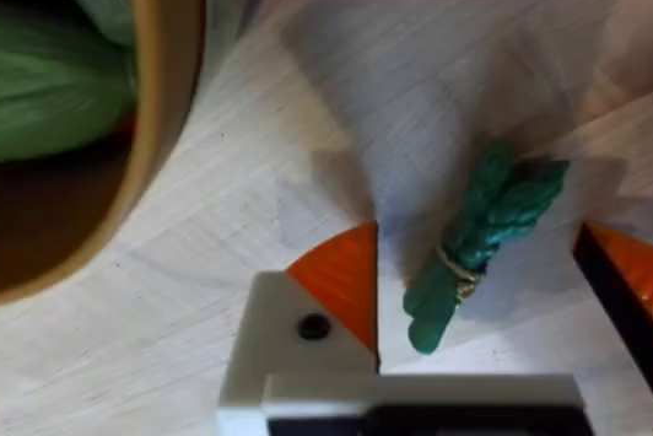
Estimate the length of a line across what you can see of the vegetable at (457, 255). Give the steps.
Actual size ≈ 8.6 cm
Edge pixels: (410, 317), (529, 161)
Apparent size = √((529 - 410)² + (317 - 161)²) = 196 px
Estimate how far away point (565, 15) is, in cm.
14.7
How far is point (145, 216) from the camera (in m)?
0.20
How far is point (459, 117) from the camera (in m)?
0.17
